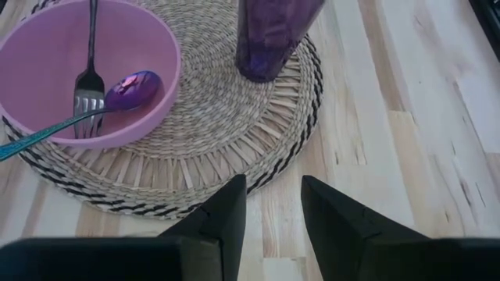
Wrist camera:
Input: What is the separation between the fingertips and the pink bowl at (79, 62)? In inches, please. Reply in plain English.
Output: 10.3 inches from the fingertips.
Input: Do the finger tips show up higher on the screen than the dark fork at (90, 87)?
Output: No.
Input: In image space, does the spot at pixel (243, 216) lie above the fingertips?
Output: No.
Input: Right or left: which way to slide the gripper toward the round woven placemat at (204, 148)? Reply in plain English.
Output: Left, no doubt.
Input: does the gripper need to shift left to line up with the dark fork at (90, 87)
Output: Yes.
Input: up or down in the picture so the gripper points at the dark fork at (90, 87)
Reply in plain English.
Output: It has to go up to point at the dark fork at (90, 87).
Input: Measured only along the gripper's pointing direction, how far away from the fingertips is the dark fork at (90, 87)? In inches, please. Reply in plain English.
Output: Estimated 6.0 inches.
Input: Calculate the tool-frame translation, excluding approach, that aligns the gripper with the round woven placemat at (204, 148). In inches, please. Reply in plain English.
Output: To center the round woven placemat at (204, 148) on the tool axis, the gripper moves 2.5 inches to the left and 1.9 inches down.
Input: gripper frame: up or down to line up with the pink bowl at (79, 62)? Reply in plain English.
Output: For pointing at the pink bowl at (79, 62), the required vertical shift in the gripper frame is up.
